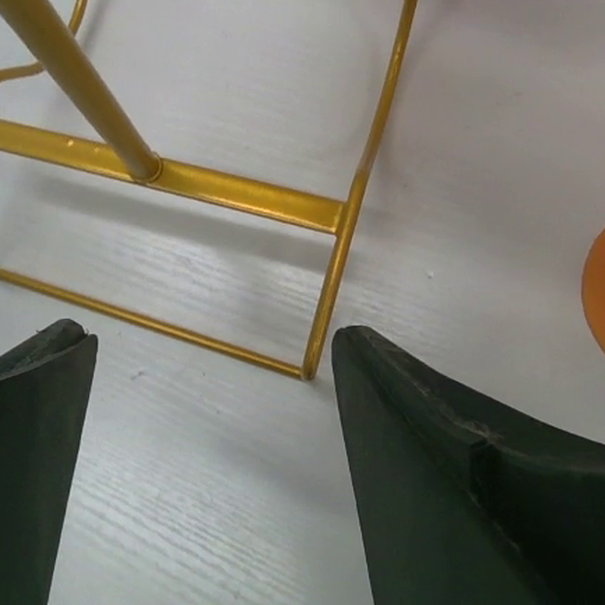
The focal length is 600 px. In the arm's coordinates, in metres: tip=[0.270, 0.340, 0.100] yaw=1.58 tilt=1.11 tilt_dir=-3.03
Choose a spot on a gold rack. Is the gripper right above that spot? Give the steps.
Gold rack: at (120, 158)
Going straight down, the gripper lands at: (261, 365)
Error right in the image: about -0.036 m
Error up in the image: about 0.062 m
Image right, in the arm's axes = (cos(yaw), sin(yaw)) = (cos(1.58), sin(1.58)) = (-0.009, 1.000)
Image up, in the arm's axes = (-sin(yaw), cos(yaw)) = (-1.000, -0.009)
Move = error right * image right + error up * image up = -0.036 * (-0.009, 1.000) + 0.062 * (-1.000, -0.009) = (-0.062, -0.037) m
Target = tip + move = (0.270, 0.340) + (-0.062, -0.037) = (0.208, 0.303) m
Length of the move = sqrt((-0.062)^2 + (-0.037)^2) = 0.072 m
Lined up (within 0.02 m)? 0.072 >= 0.02, so no
